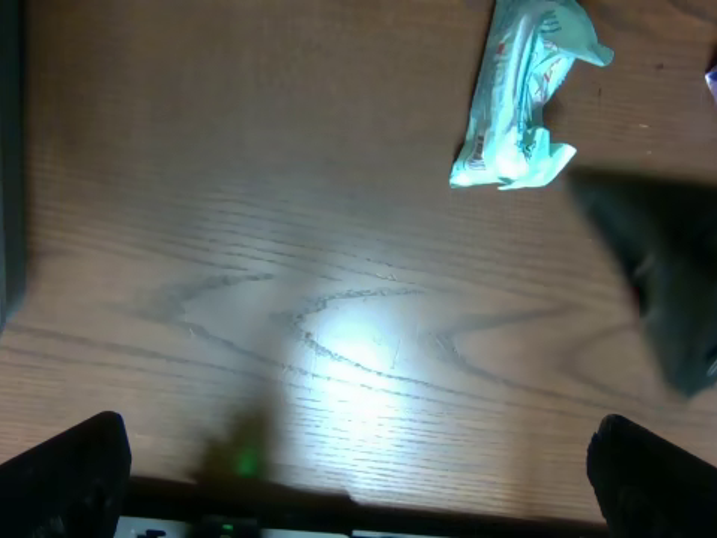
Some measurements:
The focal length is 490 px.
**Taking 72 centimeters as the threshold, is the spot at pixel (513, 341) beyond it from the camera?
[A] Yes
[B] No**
[B]

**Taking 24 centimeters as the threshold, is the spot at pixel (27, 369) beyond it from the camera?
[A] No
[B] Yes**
[B]

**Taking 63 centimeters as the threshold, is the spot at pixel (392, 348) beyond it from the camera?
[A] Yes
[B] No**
[B]

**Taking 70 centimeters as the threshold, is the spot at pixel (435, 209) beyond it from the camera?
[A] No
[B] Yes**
[A]

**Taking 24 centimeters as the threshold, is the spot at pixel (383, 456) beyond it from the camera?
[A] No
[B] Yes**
[B]

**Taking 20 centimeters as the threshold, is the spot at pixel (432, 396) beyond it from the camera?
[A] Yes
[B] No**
[A]

